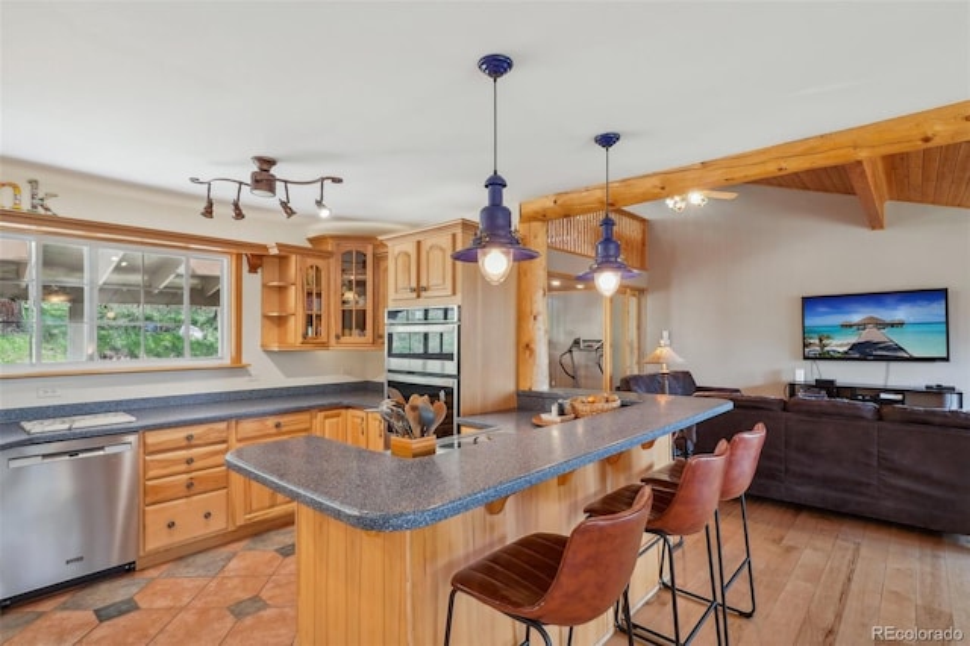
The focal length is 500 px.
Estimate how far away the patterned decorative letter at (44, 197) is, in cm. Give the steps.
Edges: (38, 179), (38, 213)
Real span ~ 21.1 cm
Span in pixels = 213 - 179 = 34 px
Depth = focal length * real span / span in pixels = 500 * 21.1 / 34 = 310.3 cm
